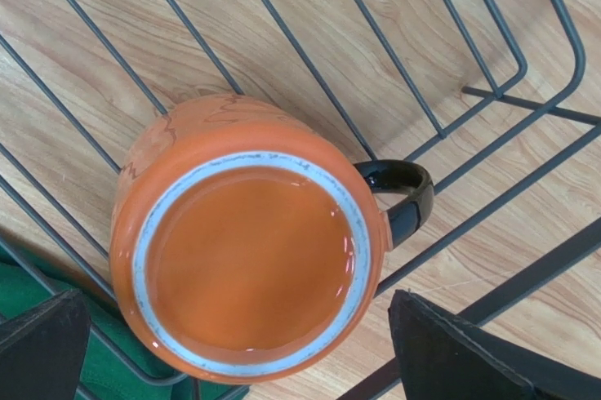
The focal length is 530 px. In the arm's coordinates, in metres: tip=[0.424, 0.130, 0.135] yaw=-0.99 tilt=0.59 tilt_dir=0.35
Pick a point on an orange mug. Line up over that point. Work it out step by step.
Orange mug: at (254, 255)
Going straight down, the gripper lands at: (236, 292)
Offset right in the picture ≈ 0.005 m
Offset up in the picture ≈ 0.012 m
Picture right, in the arm's axes = (cos(yaw), sin(yaw)) = (cos(-0.99), sin(-0.99)) = (0.549, -0.836)
Picture up, in the arm's axes = (-sin(yaw), cos(yaw)) = (0.836, 0.549)
Move = offset right × picture right + offset up × picture up = 0.005 × (0.549, -0.836) + 0.012 × (0.836, 0.549) = (0.013, 0.002) m
Goal = tip + move = (0.424, 0.130) + (0.013, 0.002) = (0.437, 0.132) m
Length of the move = √(0.013² + 0.002²) = 0.013 m
Lined up to begin with (within 0.02 m)? 0.013 < 0.02, so yes
